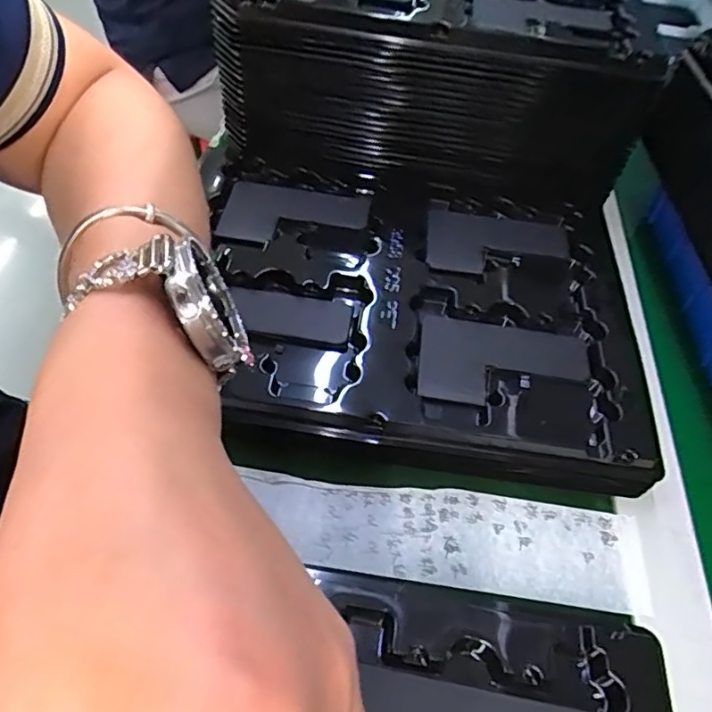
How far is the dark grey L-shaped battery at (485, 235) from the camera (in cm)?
38.0
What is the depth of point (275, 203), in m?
0.380
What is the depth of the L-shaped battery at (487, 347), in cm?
31.9
